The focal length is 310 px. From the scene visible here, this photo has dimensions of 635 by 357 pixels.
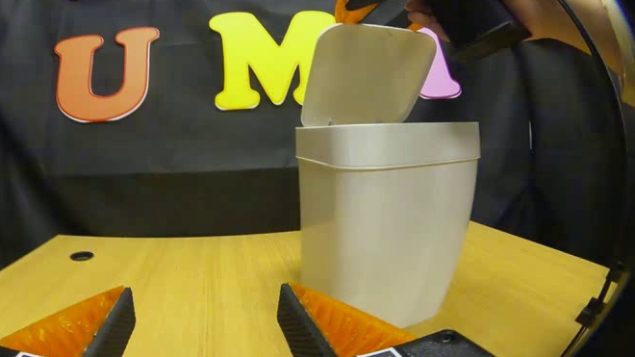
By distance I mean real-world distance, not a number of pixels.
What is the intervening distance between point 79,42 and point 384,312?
35.12 inches

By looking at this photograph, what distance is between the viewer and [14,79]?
452mm

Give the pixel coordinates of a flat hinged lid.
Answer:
(369, 75)

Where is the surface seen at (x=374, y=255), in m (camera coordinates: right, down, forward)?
(0.059, 0.081, 0.285)

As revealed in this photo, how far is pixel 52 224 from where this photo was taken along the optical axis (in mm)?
549

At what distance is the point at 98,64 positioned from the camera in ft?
1.831

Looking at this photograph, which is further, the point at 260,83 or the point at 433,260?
the point at 260,83

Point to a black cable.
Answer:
(617, 101)

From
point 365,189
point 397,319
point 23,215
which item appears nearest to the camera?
point 365,189

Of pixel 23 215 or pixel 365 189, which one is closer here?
pixel 365 189

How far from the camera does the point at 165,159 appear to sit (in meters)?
0.621

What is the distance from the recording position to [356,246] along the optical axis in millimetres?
280

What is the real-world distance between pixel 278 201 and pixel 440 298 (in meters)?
0.462

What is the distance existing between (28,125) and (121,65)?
0.302m

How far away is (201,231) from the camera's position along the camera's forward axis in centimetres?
66.4

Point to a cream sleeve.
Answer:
(627,55)

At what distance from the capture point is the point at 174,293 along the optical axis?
384 mm

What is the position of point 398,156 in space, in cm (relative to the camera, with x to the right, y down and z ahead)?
(7.2, -2.0, 26.1)

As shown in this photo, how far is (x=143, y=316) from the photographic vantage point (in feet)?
1.019

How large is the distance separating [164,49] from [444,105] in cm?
77.4
